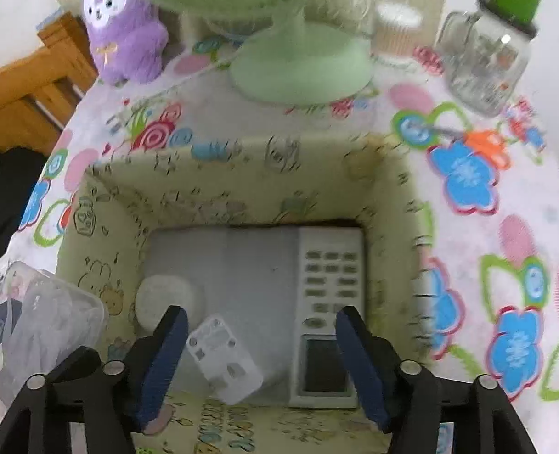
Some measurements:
**Question:** Which one is more distant from the lens: the surface at (247, 288) or the surface at (211, 341)?
**Answer:** the surface at (247, 288)

**Question:** Along the viewing direction, how far away is the surface at (393, 64)? Write numbers in words.
**Answer:** two hundred ninety-eight millimetres

**Question:** Determine whether the surface at (442, 360) is positioned farther from the camera than the surface at (112, 20). Reply YES or NO.
**Answer:** NO

**Question:** Looking at this photo, what's the depth of the surface at (243, 247)? Write numbers in words.
**Answer:** two hundred fifteen millimetres

**Question:** At what distance from the camera does the surface at (495, 249) appear? Write numbers in words.
**Answer:** one hundred ninety-eight millimetres

**Question:** How far would I have to move to get from the surface at (247, 288) to the surface at (495, 249) in a straight line? Write numbers in words.
**Answer:** two hundred nineteen millimetres

